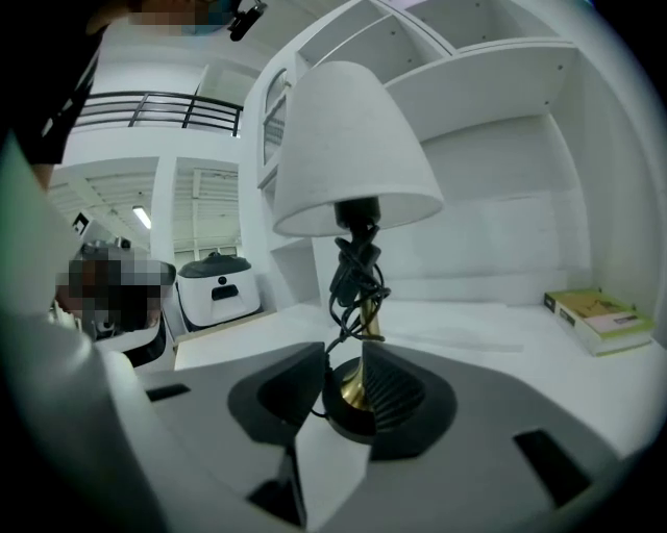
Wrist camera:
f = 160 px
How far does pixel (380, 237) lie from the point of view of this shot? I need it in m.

0.523 meters

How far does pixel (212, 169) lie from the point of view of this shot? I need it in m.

1.551 meters

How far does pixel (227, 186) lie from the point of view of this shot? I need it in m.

2.296 meters

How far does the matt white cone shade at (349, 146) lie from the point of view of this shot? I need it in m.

0.078 meters

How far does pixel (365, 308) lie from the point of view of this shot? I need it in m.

0.139 meters

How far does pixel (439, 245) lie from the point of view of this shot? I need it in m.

0.396 meters

